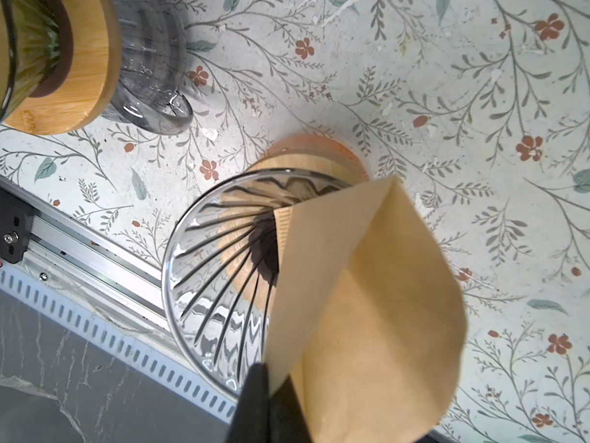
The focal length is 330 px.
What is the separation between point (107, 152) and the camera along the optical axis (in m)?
0.291

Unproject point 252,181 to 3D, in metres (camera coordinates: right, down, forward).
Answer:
(-0.018, -0.015, 0.129)

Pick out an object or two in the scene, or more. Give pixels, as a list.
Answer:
- glass dripper (193,263)
- coffee filter (371,304)

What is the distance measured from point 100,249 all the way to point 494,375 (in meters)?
0.396

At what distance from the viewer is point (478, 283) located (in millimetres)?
294

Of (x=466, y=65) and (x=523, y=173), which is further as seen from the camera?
(x=523, y=173)

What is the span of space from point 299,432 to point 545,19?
0.917 feet

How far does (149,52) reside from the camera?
0.696ft

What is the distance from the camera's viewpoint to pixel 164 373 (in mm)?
374

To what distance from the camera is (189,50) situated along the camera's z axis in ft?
0.826

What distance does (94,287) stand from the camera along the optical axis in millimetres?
348

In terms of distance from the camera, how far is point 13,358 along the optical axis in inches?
15.65

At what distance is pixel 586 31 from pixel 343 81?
158 mm

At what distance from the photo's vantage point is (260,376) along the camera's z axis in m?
0.088

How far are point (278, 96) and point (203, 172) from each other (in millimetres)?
91

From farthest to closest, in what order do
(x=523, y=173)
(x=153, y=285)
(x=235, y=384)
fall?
(x=153, y=285)
(x=523, y=173)
(x=235, y=384)

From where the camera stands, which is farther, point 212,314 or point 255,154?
point 255,154

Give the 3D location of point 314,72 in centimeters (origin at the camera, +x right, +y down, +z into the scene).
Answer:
(1.4, -10.8, 24.8)
